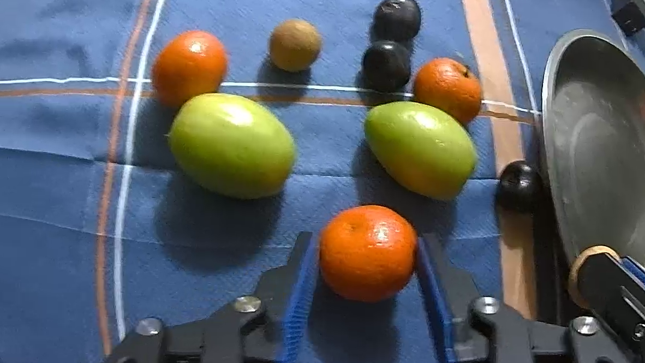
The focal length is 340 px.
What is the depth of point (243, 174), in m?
0.117
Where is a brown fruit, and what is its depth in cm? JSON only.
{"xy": [294, 45], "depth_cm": 14.6}
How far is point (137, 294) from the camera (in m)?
0.114
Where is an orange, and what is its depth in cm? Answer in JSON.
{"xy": [368, 252], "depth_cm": 11.7}
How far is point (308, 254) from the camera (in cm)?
10.8
